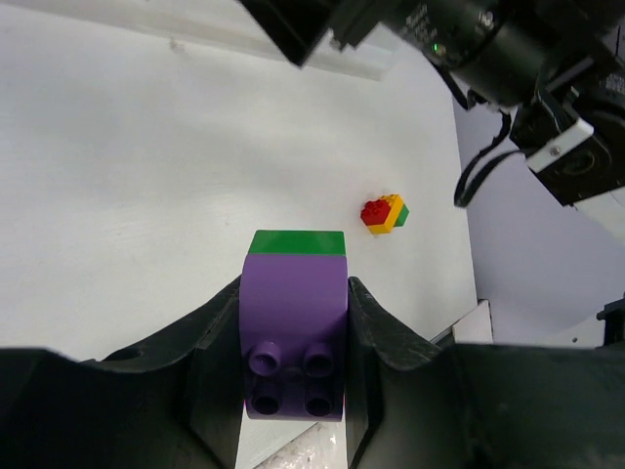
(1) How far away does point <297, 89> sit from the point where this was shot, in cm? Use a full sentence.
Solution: The estimated depth of point <297, 89> from the camera is 48 cm.
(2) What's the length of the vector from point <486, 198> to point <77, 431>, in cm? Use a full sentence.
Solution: Point <486, 198> and point <77, 431> are 89 cm apart.
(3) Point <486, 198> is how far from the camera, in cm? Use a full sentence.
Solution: The estimated depth of point <486, 198> from the camera is 82 cm.
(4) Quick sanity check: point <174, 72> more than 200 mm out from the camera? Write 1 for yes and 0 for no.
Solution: 1
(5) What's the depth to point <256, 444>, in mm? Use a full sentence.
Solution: The range from the camera to point <256, 444> is 406 mm.
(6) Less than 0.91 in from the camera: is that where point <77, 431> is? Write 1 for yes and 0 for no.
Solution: 0
